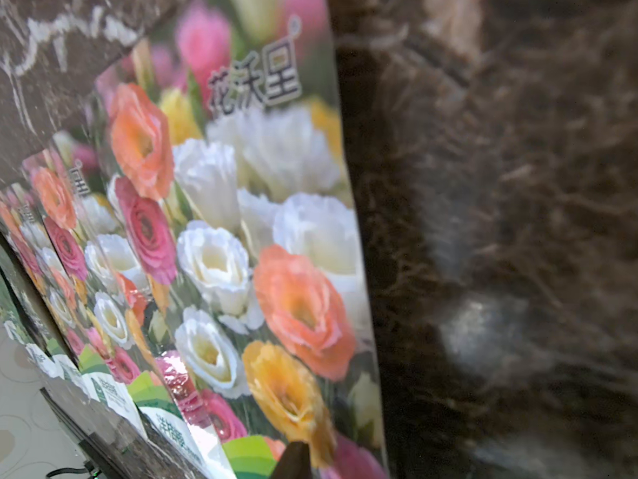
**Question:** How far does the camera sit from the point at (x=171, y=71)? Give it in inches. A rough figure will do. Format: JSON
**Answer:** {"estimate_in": 4}

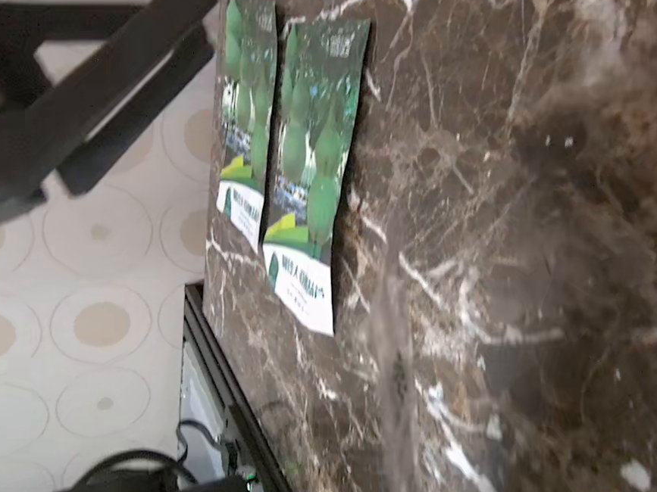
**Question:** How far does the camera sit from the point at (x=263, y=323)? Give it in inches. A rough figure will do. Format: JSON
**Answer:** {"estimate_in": 17}

